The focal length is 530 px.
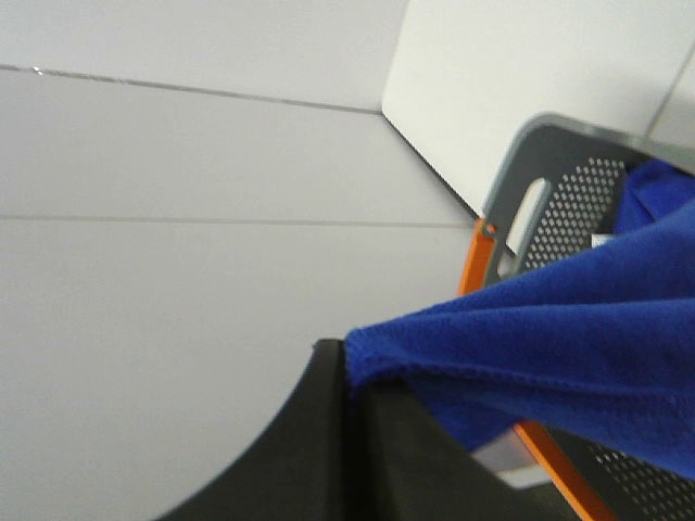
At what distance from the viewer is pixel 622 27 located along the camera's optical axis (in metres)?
0.612

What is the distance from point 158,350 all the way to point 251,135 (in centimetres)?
51.3

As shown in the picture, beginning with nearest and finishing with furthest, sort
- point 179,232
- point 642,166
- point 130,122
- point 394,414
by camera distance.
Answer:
point 394,414, point 642,166, point 179,232, point 130,122

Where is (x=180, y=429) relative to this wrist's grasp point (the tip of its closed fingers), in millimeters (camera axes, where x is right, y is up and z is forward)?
(-140, -132, 339)

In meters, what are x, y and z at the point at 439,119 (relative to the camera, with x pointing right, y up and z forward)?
(0.165, 0.206, 0.944)

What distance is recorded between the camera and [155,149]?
0.830m

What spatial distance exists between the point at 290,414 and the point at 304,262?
600 millimetres

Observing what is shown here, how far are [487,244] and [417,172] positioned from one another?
1.375 feet

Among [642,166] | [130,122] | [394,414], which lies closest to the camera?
[394,414]

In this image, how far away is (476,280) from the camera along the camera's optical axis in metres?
0.591

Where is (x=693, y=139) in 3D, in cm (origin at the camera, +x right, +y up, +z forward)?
(34.8, 9.8, 54.2)

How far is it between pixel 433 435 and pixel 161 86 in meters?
1.044

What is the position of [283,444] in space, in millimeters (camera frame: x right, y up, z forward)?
(-9, -29, 76)

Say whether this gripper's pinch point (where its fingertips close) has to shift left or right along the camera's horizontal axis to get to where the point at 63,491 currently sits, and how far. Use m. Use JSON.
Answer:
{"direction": "left", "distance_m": 0.208}

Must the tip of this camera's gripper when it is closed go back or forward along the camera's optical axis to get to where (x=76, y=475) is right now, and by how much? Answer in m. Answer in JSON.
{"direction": "forward", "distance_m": 0.288}

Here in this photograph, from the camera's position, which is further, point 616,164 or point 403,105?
point 403,105

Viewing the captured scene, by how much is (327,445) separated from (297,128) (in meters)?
0.965

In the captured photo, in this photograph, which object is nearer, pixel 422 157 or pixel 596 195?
pixel 596 195

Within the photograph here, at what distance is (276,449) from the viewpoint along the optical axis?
0.075m

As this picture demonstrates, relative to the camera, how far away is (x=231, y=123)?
0.962m

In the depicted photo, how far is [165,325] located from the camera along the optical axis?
1.797 feet

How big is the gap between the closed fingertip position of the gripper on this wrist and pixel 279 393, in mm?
414

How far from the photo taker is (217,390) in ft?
1.641

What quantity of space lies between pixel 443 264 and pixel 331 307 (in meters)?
0.203

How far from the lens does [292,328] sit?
58.5cm

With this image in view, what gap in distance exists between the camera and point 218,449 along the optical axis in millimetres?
453
